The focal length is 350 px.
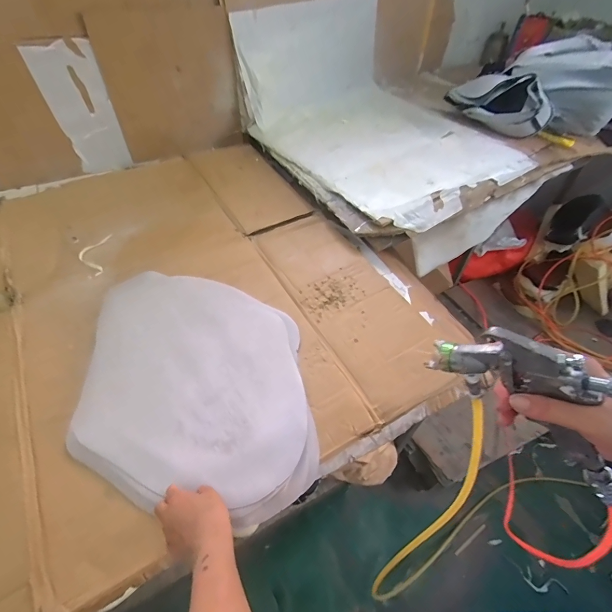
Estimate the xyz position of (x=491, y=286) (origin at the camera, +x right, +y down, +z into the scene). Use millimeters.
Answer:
(877, -94, 1653)

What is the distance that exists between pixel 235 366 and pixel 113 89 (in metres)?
0.988

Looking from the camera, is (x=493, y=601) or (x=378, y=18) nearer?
(x=493, y=601)

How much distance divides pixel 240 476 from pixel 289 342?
0.264 metres

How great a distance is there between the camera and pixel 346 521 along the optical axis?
1.142 meters

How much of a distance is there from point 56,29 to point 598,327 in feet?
7.565

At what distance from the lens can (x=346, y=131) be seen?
1.132 m

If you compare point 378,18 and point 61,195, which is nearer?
point 61,195

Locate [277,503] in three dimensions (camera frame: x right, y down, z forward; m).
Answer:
(-0.045, 0.311, 0.550)

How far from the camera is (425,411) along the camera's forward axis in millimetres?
721

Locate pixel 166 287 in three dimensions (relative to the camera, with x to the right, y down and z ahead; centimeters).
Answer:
(-32.2, -4.3, 80.9)

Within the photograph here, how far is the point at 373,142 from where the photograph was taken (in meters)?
1.063

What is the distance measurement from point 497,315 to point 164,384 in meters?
1.428

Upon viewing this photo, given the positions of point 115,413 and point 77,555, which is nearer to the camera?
point 77,555

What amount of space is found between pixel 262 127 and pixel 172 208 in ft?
1.475

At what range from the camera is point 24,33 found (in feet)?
2.995

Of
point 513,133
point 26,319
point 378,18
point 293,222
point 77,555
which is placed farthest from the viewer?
point 378,18

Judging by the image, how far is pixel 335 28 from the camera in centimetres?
131.5

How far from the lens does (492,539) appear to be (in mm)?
1120

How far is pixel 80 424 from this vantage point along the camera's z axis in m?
0.600

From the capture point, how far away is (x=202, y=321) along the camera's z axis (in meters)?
0.747

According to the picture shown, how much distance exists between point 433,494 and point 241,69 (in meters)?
1.566

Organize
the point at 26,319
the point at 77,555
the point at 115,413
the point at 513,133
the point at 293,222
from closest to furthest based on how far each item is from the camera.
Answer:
the point at 77,555 → the point at 115,413 → the point at 26,319 → the point at 293,222 → the point at 513,133
